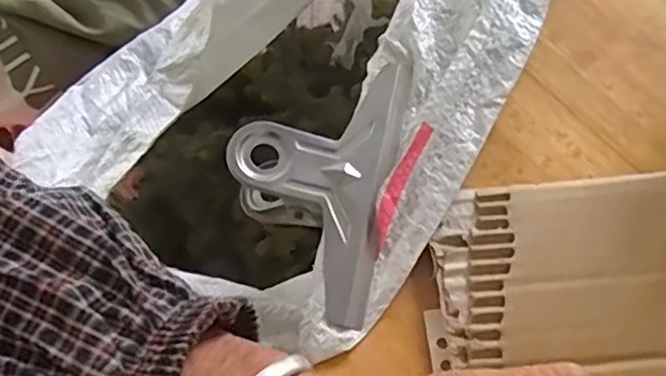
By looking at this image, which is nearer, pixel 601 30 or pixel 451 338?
pixel 451 338

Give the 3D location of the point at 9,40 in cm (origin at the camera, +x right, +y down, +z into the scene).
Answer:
(-30.3, -13.8, 60.2)

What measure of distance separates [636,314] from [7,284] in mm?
224

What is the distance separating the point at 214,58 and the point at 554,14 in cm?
27.5

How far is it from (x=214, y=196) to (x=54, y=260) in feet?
1.008

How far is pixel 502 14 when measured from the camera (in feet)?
1.001

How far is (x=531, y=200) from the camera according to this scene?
10.41 inches

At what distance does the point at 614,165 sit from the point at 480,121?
0.201 feet

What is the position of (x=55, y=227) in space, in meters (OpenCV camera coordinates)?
(-0.098, 0.014, 0.226)

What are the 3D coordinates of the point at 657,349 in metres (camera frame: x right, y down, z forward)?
(0.117, 0.058, 0.232)

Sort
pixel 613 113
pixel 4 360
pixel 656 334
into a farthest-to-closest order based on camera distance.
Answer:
pixel 613 113 > pixel 656 334 > pixel 4 360

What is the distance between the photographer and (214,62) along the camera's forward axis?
0.502 m

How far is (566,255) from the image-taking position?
0.251m

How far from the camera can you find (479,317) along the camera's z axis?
242 millimetres

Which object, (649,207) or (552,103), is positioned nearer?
(649,207)

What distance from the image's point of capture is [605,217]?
25.8 centimetres

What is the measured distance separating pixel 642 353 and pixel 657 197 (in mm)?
66

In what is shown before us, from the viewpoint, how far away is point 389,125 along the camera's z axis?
0.953 feet

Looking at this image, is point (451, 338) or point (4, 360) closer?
point (4, 360)

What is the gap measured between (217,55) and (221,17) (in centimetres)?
3.0

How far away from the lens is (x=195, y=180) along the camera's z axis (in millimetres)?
529

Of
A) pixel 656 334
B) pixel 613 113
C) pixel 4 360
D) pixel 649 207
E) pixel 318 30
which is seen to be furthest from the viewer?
pixel 318 30

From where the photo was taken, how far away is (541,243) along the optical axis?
254 millimetres
